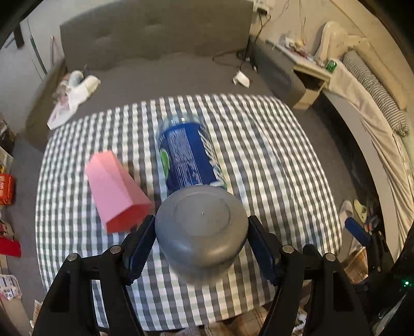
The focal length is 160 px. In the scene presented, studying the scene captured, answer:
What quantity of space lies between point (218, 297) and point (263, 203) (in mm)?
152

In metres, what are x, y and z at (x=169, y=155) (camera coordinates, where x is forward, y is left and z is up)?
(0.179, 0.036, 0.024)

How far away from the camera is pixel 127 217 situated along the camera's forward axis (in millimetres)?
163

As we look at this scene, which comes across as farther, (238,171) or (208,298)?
(238,171)

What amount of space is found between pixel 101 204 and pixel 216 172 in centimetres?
13.0

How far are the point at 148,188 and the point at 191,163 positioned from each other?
0.287ft

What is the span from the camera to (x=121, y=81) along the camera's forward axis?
0.610 m

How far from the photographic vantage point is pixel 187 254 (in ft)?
0.286

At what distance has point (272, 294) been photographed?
17.0cm

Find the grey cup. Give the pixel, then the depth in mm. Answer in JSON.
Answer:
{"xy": [201, 227], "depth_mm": 96}

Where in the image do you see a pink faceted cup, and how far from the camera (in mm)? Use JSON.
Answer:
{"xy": [116, 191], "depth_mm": 153}

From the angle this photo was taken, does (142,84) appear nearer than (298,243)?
No

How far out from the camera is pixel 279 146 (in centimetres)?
27.3

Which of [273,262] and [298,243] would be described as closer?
[273,262]

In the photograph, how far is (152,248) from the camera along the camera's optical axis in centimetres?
18.7

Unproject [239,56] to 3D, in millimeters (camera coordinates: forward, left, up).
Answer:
(790, -247, 780)

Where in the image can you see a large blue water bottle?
(187, 158)

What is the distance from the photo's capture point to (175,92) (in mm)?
595

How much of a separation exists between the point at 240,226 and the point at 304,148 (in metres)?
0.282

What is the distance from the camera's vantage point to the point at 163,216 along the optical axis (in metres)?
0.103
